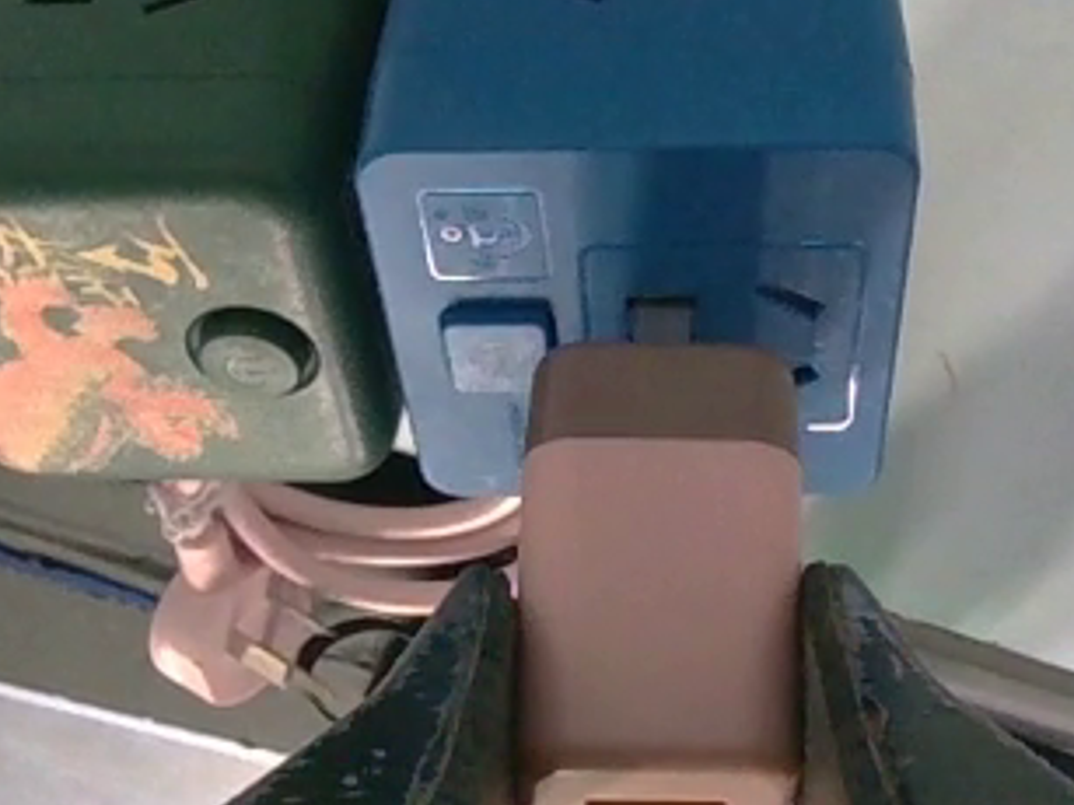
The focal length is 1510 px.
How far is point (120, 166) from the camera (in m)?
0.161
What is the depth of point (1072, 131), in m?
0.259
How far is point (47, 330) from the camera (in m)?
0.177
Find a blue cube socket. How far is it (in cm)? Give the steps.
Position in the image: (641, 85)
Edges: (362, 171), (914, 171)
Size in the image = 914 − 362 = 552 px
Actual size ≈ 5.7 cm
Depth = focal length × actual size / size in the image = 1510 × 5.7 / 552 = 15.6 cm
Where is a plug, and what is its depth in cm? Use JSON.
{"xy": [96, 215], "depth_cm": 16.2}
